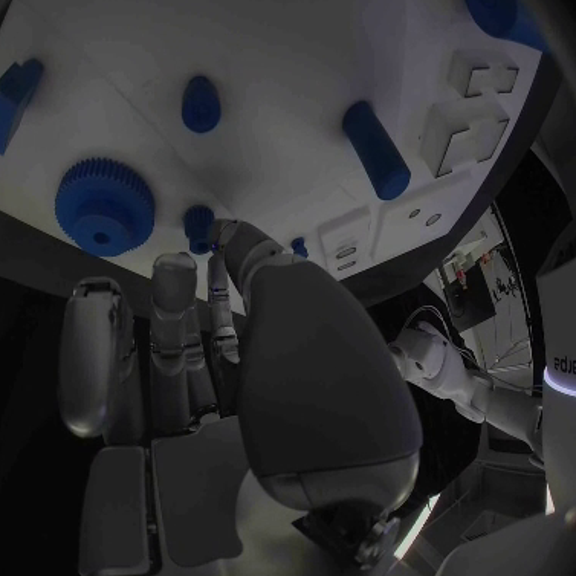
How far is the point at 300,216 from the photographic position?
17.0 centimetres

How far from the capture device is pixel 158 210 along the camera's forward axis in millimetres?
113

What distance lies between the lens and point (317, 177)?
0.386ft

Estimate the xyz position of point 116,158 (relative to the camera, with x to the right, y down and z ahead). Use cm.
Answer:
(-8.5, -5.5, 7.3)

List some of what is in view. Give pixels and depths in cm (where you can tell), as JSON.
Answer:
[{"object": "blue gear", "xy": [109, 202], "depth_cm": 7.7}, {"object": "blue block", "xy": [8, 101]}, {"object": "longer cylinder", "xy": [375, 152], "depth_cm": 7.6}, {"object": "small peg", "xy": [202, 106], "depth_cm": 5.2}]

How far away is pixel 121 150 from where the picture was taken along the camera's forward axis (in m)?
0.071

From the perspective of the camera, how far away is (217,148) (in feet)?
0.270

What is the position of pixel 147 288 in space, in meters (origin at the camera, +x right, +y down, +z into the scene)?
(-0.154, -0.001, 0.191)

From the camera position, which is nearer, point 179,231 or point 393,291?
point 179,231

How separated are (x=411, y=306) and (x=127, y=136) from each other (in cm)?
152.5

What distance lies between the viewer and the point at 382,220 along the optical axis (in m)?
0.199

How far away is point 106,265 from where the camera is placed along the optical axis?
5.30 inches

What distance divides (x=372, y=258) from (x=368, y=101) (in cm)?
23.6

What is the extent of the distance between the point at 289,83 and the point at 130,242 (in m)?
0.113

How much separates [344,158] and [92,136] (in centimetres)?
13.3

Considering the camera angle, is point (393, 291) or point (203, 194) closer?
point (203, 194)

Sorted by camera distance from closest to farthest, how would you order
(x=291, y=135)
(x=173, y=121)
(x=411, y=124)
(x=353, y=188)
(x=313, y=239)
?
(x=173, y=121) < (x=291, y=135) < (x=411, y=124) < (x=353, y=188) < (x=313, y=239)

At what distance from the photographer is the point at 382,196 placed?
0.265ft
